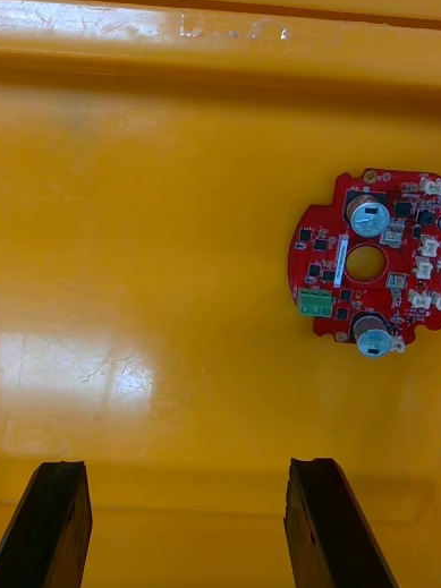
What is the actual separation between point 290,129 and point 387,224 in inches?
2.48

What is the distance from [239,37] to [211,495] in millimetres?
267

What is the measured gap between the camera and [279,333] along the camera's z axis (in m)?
0.245

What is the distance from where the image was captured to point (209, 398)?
0.262 meters

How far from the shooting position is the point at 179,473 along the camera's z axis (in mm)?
286

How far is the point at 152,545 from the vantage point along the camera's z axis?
0.283 m

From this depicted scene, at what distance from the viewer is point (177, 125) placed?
0.637ft

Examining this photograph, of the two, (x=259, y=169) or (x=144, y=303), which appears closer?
(x=259, y=169)

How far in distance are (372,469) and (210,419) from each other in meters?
0.110

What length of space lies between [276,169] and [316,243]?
41 mm

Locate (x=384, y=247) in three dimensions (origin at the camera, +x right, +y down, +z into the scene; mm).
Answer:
(78, -22, 217)

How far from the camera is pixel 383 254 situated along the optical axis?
21.9 centimetres

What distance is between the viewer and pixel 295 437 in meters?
0.278

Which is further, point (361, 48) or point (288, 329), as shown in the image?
point (288, 329)

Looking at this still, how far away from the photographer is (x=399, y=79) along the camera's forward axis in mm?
133

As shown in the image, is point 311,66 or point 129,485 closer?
point 311,66

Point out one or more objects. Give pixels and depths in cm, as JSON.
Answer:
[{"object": "circuit board", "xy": [380, 260], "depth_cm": 22.3}]

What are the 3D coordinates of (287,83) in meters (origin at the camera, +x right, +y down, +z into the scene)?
(0.023, -0.072, 0.150)
